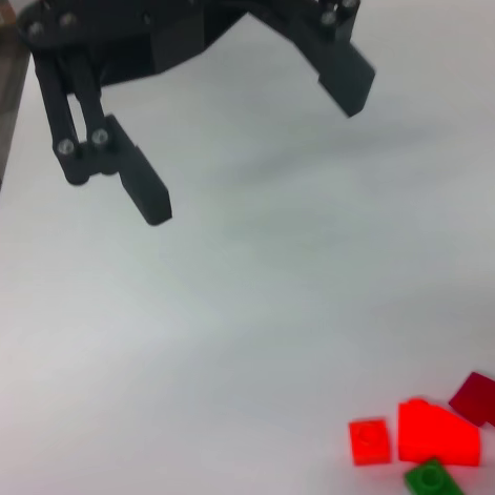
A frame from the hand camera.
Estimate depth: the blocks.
roughly 25.8 centimetres

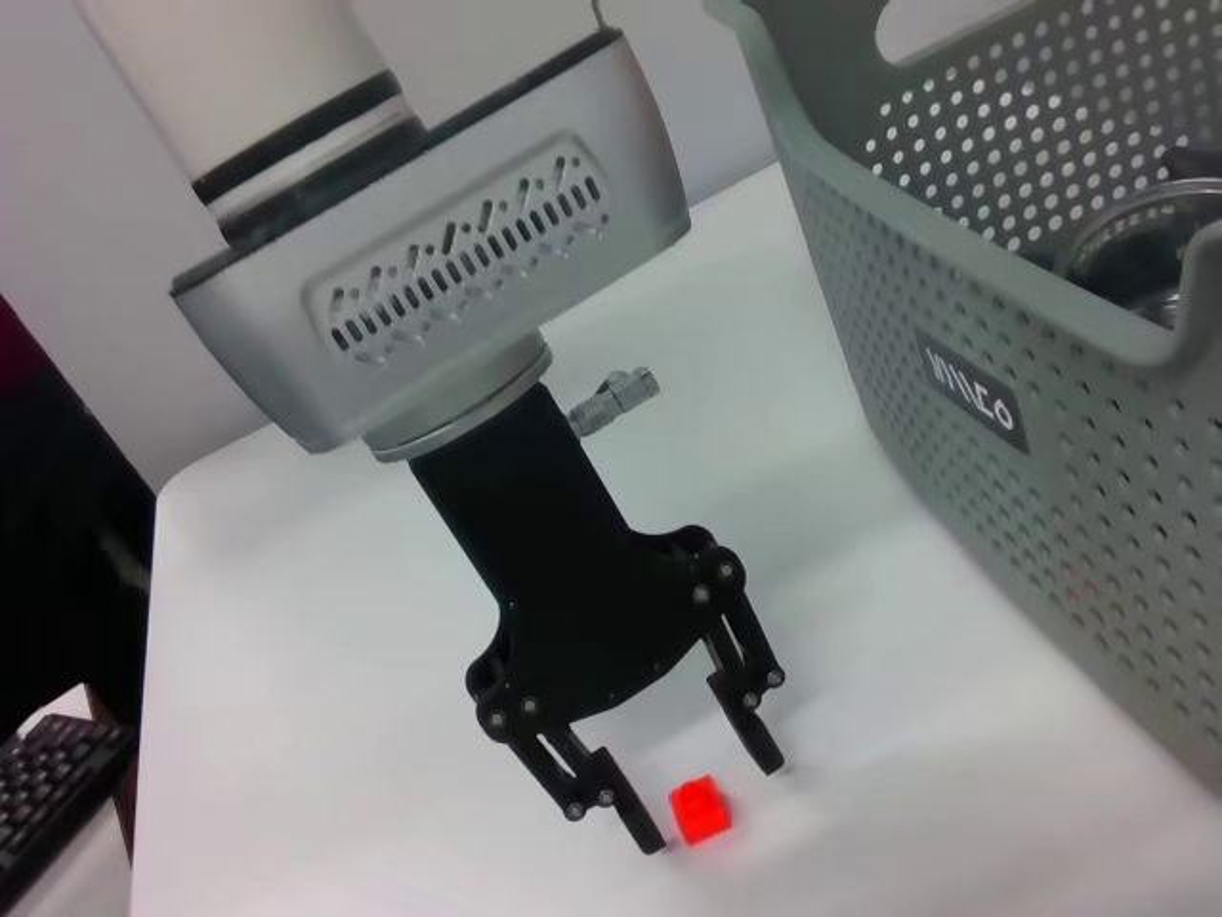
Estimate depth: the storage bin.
roughly 29.4 centimetres

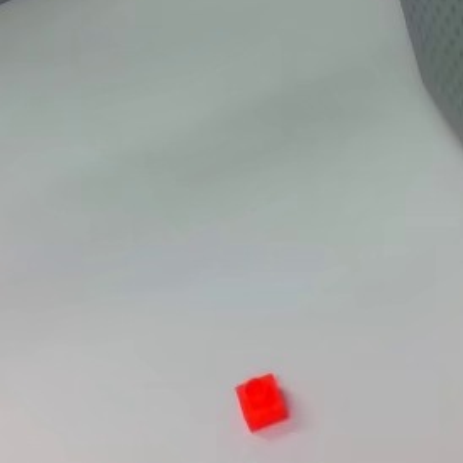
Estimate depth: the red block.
roughly 38.9 centimetres

